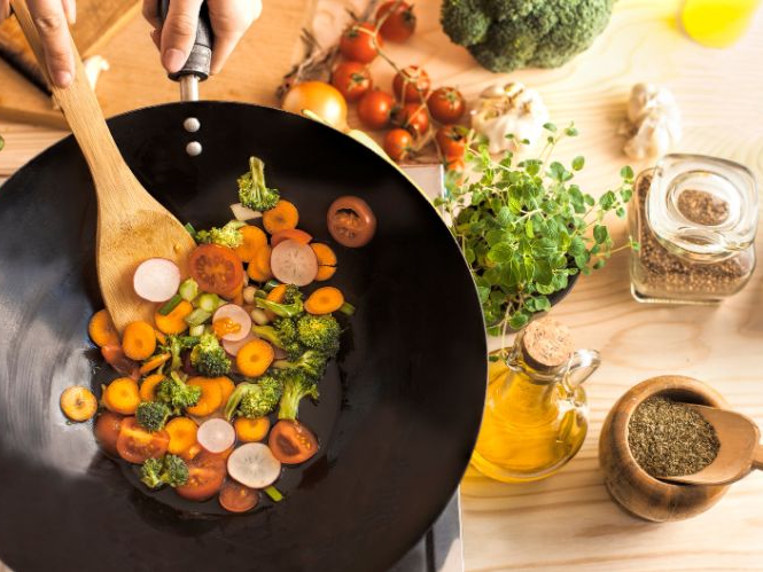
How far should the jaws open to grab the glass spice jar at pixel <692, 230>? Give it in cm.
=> Around 9.2 centimetres across.
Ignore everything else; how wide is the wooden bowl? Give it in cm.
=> The wooden bowl: about 9.4 centimetres.
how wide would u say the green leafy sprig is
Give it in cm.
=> About 14.6 centimetres, judging by the image.
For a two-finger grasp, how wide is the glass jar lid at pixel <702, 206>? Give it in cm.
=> 7.4 centimetres or so.
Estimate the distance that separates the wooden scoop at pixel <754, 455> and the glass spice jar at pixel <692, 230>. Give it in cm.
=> It comes to 17.4 centimetres.
